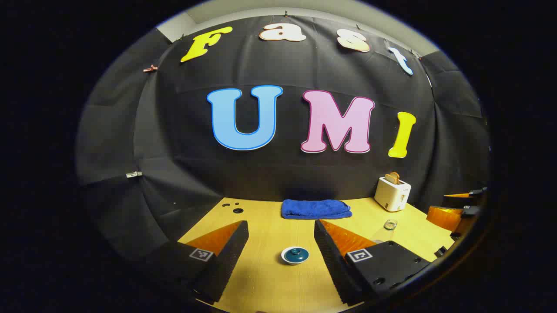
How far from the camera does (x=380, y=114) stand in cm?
55.7

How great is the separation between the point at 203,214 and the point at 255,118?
2.438 ft

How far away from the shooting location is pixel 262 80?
0.529 m

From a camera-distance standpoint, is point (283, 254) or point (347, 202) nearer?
point (283, 254)

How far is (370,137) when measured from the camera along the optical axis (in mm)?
600

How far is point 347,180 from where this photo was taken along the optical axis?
2.303ft

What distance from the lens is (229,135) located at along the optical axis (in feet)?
1.967

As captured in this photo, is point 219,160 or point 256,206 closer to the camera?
point 219,160

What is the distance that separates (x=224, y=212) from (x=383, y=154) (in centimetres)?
93.7

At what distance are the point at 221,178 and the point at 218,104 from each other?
1.450ft

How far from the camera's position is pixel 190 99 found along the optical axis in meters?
0.537

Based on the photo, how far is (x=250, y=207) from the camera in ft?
2.424

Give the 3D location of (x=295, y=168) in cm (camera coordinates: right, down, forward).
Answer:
(6.7, 4.6, 68.1)

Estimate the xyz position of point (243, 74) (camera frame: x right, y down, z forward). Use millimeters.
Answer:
(-174, -443, 515)

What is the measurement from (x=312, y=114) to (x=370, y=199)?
0.699 meters

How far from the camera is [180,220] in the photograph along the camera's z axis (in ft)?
2.089
